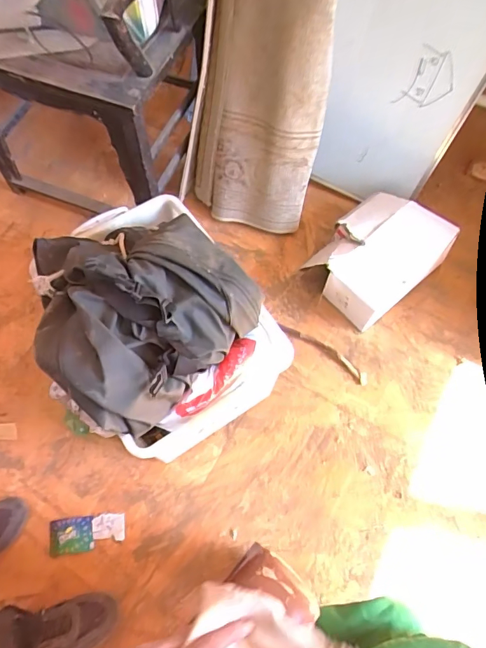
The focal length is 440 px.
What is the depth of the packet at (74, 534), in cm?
100.7
